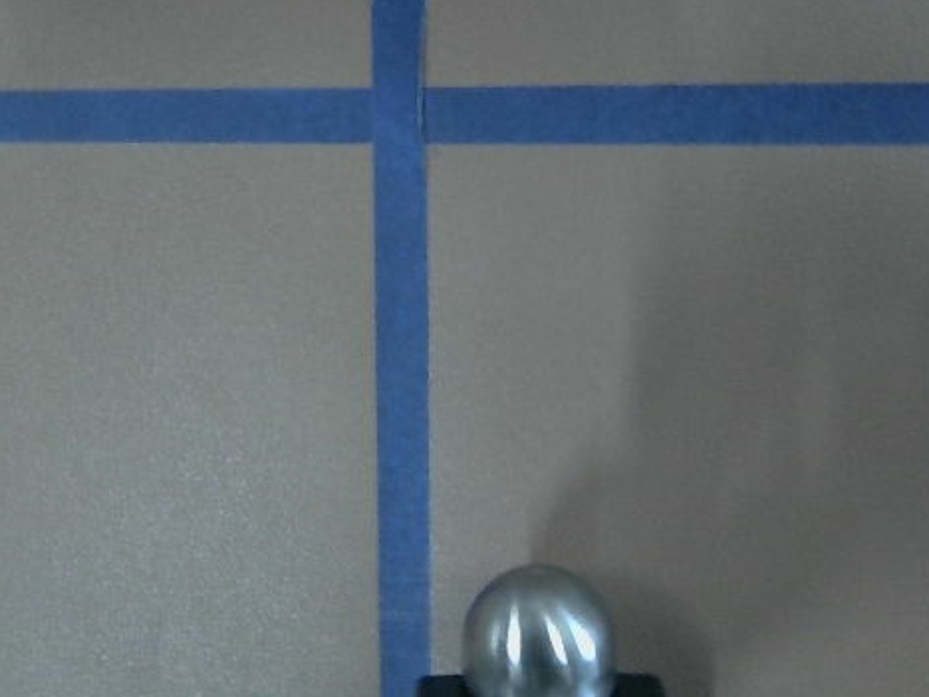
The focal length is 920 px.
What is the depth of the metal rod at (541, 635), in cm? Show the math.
True span ≈ 2.4 cm
Edges: (463, 635), (610, 635)
Span in pixels = 610 − 463 = 147 px
Depth = focal length × true span ÷ span in pixels = 920 × 2.4 ÷ 147 = 15.0 cm
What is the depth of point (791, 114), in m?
0.151
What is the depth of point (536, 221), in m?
0.161
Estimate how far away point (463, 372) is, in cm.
16.7
